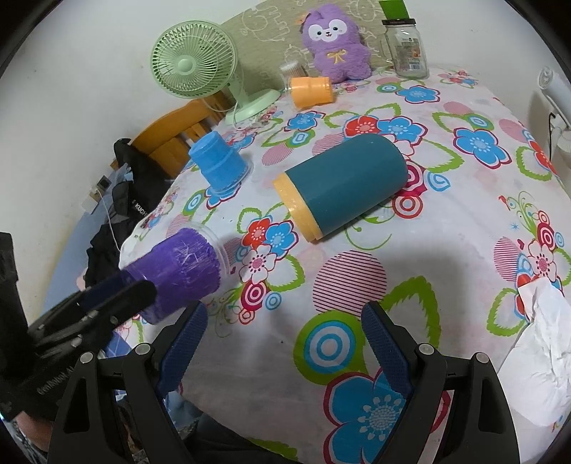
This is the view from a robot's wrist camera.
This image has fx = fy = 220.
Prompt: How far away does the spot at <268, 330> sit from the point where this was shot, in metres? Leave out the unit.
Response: 0.171

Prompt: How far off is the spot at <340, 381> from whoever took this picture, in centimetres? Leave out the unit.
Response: 12.5

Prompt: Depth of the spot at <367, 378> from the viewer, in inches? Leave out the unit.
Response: 4.7

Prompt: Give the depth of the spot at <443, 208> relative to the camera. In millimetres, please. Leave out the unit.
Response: 154

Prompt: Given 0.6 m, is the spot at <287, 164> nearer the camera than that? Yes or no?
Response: yes

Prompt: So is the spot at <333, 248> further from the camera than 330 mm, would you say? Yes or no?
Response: no

